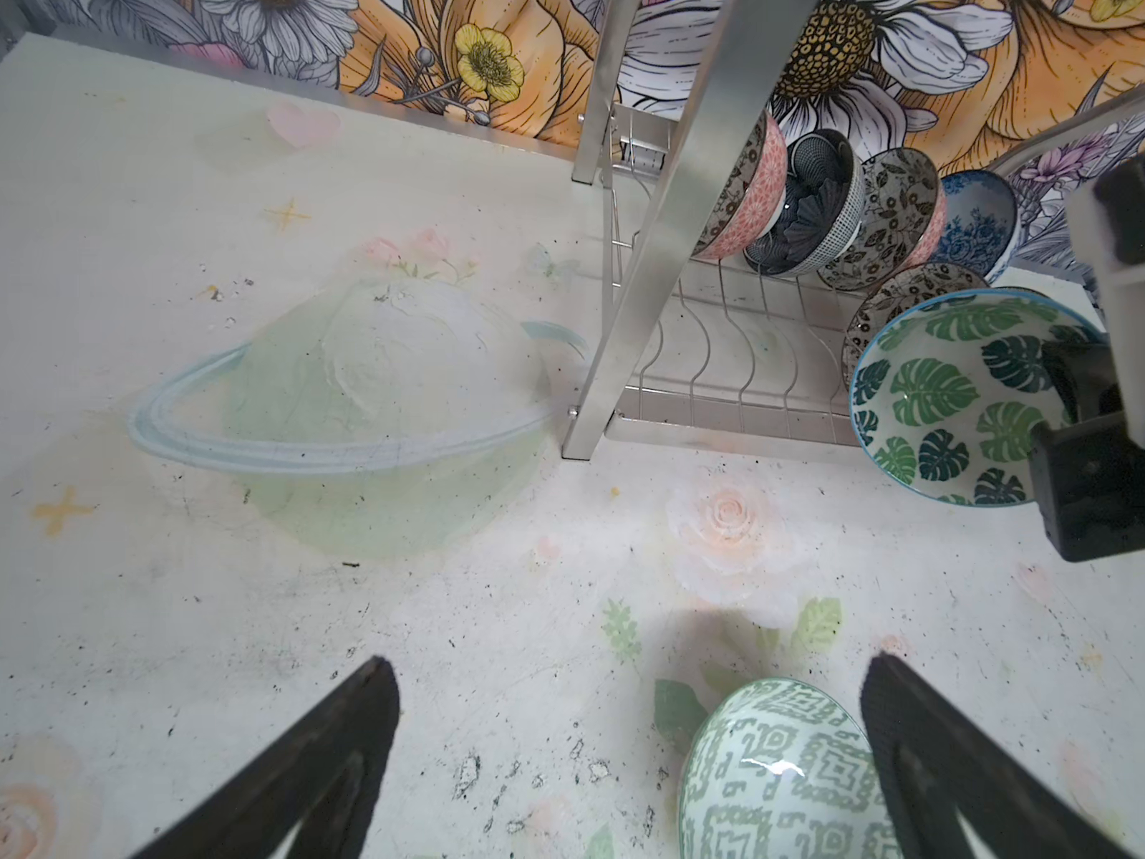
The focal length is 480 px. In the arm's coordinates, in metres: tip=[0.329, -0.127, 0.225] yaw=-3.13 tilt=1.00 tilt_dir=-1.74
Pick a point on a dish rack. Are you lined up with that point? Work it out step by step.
Dish rack: at (672, 222)
Where the gripper would land if lowered straight down: (526, 701)
Gap right in the image: about 0.018 m
Gap up in the image: about 0.136 m
Image right, in the arm's axes = (cos(yaw), sin(yaw)) = (cos(-3.13), sin(-3.13)) = (-1.000, -0.012)
Image up, in the arm's axes = (-sin(yaw), cos(yaw)) = (0.012, -1.000)
Move = gap right * image right + gap up * image up = 0.018 * (-1.000, -0.012) + 0.136 * (0.012, -1.000) = (-0.016, -0.136) m
Target = tip + move = (0.329, -0.127) + (-0.016, -0.136) = (0.313, -0.263) m
Length of the move = sqrt((-0.016)^2 + (-0.136)^2) = 0.137 m
Lined up (within 0.02 m)? 0.137 >= 0.02, so no
